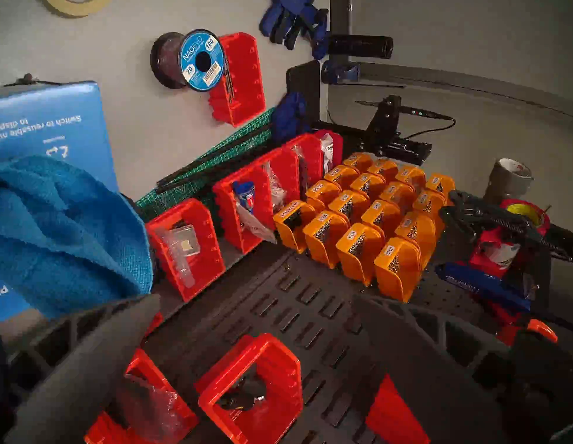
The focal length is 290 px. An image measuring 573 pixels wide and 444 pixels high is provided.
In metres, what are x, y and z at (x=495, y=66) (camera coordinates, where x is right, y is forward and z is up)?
(1.399, 1.702, 1.020)

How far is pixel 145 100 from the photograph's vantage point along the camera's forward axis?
46.5 cm

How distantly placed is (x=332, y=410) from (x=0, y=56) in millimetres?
664

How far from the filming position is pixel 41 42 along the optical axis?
0.301m

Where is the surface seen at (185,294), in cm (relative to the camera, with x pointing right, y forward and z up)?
(-18.2, 50.0, -13.3)

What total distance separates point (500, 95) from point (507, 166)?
5.401 ft

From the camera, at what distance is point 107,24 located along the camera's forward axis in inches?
14.31

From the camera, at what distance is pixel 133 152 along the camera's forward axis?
48.1 cm

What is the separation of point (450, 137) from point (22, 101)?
6.324ft

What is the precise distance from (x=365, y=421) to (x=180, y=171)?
0.545m

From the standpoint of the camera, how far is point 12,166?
0.119m

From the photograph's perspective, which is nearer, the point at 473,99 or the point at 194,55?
the point at 194,55

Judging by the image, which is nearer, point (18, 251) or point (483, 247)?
point (18, 251)

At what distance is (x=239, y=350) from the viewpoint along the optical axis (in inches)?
12.21

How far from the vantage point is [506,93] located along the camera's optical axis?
173.5cm

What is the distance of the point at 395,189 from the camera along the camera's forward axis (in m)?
0.693

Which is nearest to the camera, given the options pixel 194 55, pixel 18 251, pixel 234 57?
pixel 18 251

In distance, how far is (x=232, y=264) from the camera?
582 mm

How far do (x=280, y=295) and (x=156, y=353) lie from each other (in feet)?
0.804

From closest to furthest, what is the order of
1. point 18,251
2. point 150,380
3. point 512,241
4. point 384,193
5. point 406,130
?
point 18,251, point 150,380, point 512,241, point 384,193, point 406,130

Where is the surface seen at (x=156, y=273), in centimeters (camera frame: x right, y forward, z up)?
(-25.2, 53.0, -10.1)

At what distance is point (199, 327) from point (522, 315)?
51.0cm

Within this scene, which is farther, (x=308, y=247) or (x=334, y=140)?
(x=334, y=140)
